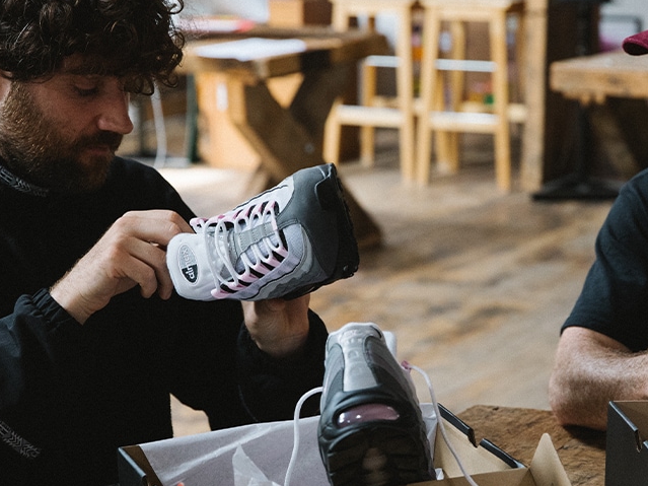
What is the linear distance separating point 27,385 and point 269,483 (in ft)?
0.88

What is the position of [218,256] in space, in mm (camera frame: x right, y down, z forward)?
(-95, 12, 1103)

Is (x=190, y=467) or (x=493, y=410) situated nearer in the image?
(x=190, y=467)

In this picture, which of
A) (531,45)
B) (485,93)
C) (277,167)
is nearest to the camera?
(277,167)

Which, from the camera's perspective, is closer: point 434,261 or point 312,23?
point 434,261

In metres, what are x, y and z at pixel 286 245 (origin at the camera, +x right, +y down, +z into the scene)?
(-0.03, 0.00, 1.04)

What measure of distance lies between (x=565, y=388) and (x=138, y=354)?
19.5 inches

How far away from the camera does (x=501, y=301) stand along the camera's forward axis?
411cm

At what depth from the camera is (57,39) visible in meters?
1.30

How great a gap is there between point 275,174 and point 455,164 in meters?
2.09

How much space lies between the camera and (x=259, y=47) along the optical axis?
4.12 meters

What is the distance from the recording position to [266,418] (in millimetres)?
1364

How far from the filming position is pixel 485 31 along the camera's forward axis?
22.5 ft

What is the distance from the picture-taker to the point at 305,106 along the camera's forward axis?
441 centimetres

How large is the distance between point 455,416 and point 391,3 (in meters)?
4.69

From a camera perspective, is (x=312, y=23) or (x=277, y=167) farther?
(x=312, y=23)

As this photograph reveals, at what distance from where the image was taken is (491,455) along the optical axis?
3.20ft

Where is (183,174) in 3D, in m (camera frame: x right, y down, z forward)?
(-0.70, -0.34, 6.09)

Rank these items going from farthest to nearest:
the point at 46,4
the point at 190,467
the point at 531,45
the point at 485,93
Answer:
the point at 485,93 → the point at 531,45 → the point at 46,4 → the point at 190,467

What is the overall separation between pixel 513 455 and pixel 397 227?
387cm

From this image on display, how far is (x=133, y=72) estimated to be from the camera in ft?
4.53

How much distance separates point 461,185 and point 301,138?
66.8 inches

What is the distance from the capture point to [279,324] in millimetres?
1341
